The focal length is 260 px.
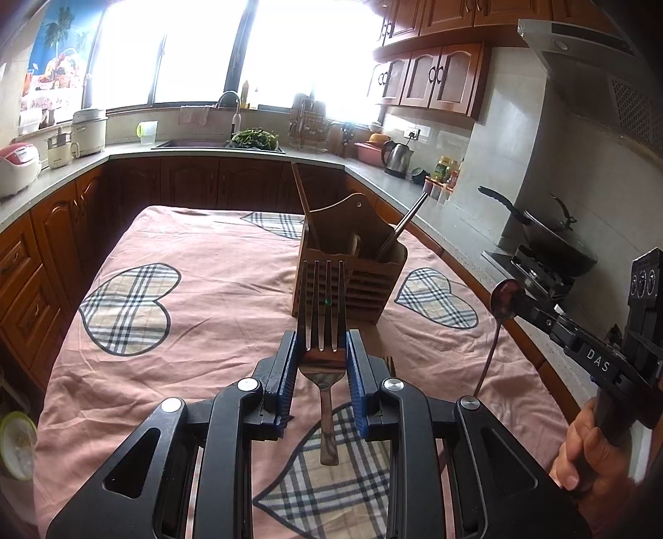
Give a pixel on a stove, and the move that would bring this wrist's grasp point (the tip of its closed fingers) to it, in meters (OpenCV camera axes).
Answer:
(532,273), offset (0.689, -0.029, 0.484)

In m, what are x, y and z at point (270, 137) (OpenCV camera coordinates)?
(-0.309, -0.857, 1.447)

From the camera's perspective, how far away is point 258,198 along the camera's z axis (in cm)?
141.9

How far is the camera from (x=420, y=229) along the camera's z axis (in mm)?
816

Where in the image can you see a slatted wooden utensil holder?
[347,269]

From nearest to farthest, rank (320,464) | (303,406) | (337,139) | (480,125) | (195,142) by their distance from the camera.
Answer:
(320,464)
(303,406)
(480,125)
(195,142)
(337,139)

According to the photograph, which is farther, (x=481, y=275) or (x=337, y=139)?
(x=337, y=139)

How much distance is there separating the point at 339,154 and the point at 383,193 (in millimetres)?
874

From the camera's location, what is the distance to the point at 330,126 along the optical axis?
5.318 ft

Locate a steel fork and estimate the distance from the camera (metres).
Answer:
(323, 358), 0.120 metres

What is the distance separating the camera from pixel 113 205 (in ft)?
3.751

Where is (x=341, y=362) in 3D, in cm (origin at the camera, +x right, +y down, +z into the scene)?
(1.1, 4.4, 12.0)

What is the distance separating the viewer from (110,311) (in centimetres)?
28.6

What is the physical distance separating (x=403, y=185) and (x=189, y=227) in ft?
3.774

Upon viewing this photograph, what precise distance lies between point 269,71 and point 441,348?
216.8 centimetres

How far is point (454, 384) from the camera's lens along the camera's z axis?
12.45 inches

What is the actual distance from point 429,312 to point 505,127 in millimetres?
873

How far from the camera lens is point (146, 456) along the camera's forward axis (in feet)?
0.143

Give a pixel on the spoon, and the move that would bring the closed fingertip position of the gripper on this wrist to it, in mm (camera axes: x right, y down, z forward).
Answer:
(504, 297), offset (153, -14, 40)

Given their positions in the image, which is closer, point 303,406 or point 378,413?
point 378,413

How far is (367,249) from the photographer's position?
1.283ft
